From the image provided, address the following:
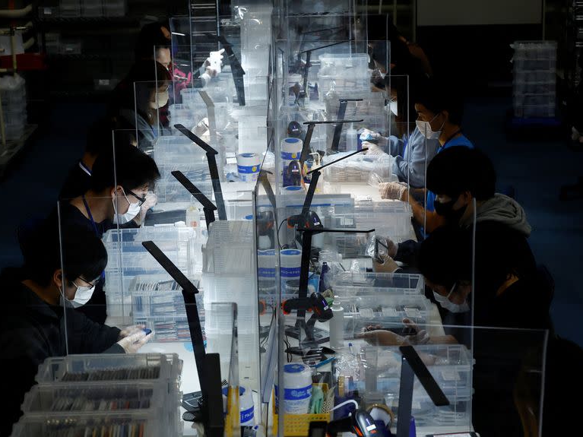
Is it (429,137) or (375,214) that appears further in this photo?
(429,137)

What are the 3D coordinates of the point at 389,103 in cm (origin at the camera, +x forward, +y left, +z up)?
(517, -59, 69)

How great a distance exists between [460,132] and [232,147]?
4.25 ft

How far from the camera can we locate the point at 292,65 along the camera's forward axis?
6.54 meters

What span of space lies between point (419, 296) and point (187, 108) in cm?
285

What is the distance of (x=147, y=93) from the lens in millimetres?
5663

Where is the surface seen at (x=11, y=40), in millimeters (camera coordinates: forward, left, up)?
(8214, 2670, 1698)

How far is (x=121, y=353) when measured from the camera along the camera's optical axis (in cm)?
219

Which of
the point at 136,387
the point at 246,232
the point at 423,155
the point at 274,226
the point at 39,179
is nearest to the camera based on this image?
the point at 136,387

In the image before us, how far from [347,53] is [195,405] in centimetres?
476

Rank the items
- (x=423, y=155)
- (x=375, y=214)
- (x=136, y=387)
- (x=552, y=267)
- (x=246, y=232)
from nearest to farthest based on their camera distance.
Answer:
(x=136, y=387)
(x=246, y=232)
(x=375, y=214)
(x=423, y=155)
(x=552, y=267)

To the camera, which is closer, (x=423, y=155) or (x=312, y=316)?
(x=312, y=316)

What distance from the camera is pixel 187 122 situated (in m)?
5.27

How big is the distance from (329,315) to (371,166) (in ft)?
6.36

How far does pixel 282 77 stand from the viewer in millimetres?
5961

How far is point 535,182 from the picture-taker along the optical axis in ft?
25.2

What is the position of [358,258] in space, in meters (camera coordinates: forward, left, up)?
(3.79, -0.29, -0.18)

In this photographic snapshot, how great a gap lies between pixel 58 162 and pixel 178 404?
6554 millimetres

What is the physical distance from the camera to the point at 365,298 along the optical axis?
3042mm

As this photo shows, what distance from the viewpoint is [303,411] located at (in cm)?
246

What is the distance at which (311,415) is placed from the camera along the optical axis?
245 cm

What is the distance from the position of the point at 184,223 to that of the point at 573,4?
7518 millimetres

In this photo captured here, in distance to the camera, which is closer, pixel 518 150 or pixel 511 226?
pixel 511 226
